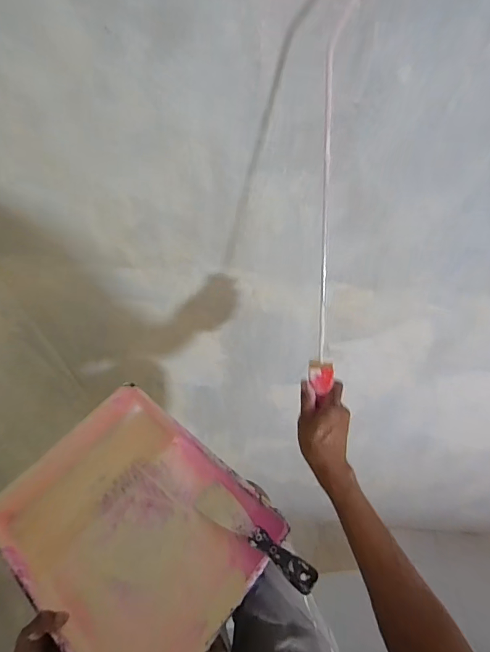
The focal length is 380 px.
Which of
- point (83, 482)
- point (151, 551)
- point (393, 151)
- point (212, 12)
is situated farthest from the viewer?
point (83, 482)

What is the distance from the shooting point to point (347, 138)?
0.471 m

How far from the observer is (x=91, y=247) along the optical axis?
2.196 feet

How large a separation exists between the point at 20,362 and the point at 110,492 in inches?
14.78

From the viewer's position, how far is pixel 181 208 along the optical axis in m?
0.591

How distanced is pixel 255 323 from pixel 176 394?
0.378 meters

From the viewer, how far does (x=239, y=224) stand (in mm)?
586

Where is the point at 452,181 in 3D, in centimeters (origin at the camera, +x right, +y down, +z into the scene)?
(27.9, -19.5, 51.4)

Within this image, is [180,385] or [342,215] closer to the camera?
[342,215]

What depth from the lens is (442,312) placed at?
28.23 inches

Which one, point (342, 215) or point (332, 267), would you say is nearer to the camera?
point (342, 215)

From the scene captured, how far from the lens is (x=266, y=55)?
40.9 centimetres

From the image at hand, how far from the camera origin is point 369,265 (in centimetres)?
64.2

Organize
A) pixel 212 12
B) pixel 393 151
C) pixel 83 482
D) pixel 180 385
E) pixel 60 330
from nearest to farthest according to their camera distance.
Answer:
pixel 212 12 → pixel 393 151 → pixel 83 482 → pixel 60 330 → pixel 180 385

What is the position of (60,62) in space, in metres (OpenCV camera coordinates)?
(-0.212, -0.302, 0.437)

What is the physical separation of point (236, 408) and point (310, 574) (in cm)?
63.0

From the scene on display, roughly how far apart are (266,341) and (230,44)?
54.9 cm

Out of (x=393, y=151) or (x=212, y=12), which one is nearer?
(x=212, y=12)

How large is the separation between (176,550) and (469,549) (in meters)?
2.029

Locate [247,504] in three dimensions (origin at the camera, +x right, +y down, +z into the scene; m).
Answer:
(0.003, 0.251, 0.536)

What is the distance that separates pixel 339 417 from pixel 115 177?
0.464 m

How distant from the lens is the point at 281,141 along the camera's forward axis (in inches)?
19.10

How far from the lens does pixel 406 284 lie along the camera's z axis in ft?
2.204
